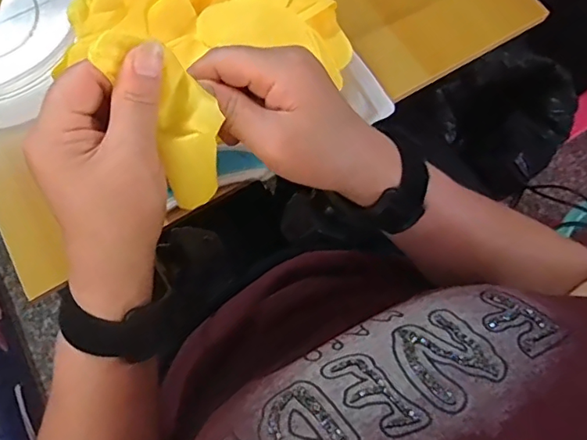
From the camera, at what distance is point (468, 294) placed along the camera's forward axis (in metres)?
0.320

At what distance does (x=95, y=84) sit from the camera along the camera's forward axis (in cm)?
24.8

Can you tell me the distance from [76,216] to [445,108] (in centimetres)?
67.2

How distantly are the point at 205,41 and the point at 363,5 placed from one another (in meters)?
0.196

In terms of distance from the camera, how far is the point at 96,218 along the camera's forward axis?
0.813ft

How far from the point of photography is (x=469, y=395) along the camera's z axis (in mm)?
270

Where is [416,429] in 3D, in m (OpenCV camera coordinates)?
(0.055, 0.095, 0.262)

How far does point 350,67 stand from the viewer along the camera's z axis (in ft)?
1.717

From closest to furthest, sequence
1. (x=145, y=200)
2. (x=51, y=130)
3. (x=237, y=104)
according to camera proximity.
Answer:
1. (x=51, y=130)
2. (x=145, y=200)
3. (x=237, y=104)

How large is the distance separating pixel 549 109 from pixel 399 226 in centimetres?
63.4

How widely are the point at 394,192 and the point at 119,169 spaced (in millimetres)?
164

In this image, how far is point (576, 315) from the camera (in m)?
0.299

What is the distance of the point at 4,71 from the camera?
0.486 meters

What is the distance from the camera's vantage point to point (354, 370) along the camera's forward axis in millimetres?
288

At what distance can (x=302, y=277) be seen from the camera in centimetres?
39.8

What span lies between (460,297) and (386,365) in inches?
2.57

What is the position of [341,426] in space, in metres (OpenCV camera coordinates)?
(0.021, 0.096, 0.264)

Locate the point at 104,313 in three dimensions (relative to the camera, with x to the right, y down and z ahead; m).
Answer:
(-0.100, 0.048, 0.269)

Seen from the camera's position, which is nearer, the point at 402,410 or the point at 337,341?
the point at 402,410

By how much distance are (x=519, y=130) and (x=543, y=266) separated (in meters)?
0.551

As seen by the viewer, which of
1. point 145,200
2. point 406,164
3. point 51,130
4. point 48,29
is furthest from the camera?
point 48,29

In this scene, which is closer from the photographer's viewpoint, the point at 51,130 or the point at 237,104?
the point at 51,130

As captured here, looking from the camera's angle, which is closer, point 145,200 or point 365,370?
point 145,200
